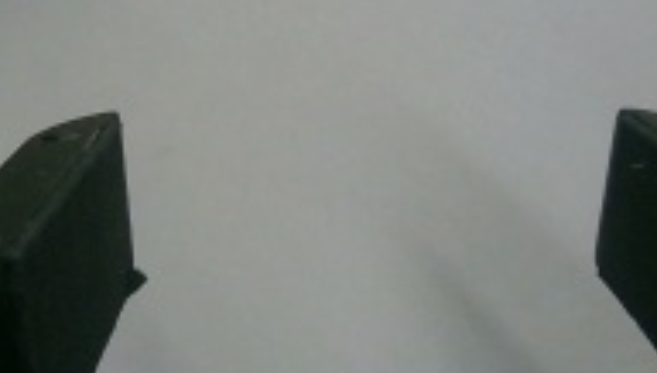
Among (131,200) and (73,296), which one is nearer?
(73,296)

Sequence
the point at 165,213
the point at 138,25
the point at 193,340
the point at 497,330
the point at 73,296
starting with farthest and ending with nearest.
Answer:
the point at 138,25 → the point at 165,213 → the point at 193,340 → the point at 497,330 → the point at 73,296

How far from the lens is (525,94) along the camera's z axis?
182mm

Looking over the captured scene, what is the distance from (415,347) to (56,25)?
0.173m

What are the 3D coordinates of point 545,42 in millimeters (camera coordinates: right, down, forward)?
(54, -36, 188)

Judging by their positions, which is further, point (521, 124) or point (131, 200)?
point (131, 200)

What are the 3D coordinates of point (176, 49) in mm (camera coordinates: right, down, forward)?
(-47, -42, 228)

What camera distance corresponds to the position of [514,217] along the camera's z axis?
16.5 centimetres

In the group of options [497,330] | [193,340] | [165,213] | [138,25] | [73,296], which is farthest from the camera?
[138,25]

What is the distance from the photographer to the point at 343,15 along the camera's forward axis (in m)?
0.214

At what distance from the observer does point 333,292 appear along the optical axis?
0.169 metres

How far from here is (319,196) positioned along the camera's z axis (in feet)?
0.603

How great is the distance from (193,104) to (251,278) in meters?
0.062

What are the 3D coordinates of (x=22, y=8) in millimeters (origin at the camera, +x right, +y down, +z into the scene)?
(-111, -65, 266)

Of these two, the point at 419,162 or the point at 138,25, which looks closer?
the point at 419,162

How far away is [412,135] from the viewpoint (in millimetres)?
185

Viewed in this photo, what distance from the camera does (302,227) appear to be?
0.181 metres

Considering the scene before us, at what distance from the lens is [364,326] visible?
0.534ft

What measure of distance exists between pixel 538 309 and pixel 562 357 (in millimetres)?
11

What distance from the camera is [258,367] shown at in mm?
165

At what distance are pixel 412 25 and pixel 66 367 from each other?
148 millimetres
